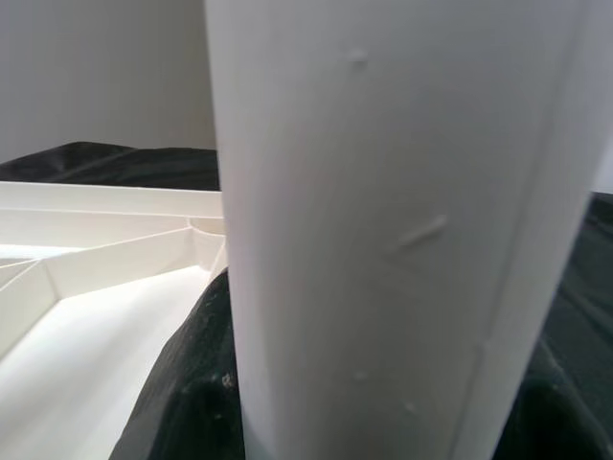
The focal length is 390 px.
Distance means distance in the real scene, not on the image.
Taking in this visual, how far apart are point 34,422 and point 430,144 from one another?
0.183 metres

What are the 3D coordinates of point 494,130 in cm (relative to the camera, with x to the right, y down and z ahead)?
(2.3, -1.1, 4.6)

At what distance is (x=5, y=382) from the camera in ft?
0.553

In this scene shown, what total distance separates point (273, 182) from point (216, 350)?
0.029m

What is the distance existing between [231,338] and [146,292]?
0.189m

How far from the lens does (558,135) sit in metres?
0.047

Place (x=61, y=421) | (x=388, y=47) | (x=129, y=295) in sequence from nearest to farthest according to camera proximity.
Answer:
(x=388, y=47), (x=61, y=421), (x=129, y=295)

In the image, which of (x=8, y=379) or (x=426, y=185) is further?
(x=8, y=379)

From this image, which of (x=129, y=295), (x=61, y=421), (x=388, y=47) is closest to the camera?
(x=388, y=47)

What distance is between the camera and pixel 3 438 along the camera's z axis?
144 mm

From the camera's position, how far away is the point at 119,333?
0.200m

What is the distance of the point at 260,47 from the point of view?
0.046m

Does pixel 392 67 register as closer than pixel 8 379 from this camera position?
Yes

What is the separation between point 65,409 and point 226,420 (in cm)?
13.9

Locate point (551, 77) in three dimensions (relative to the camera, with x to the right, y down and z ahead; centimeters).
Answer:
(2.8, -1.7, 4.4)

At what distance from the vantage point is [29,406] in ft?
0.518

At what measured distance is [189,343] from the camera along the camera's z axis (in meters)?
0.063

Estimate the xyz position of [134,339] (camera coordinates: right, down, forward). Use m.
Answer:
(-0.088, 0.059, 0.196)

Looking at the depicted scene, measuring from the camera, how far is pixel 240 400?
2.38 inches

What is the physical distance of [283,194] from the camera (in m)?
0.052

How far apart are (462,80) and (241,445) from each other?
0.202 feet

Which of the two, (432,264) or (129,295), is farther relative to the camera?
(129,295)
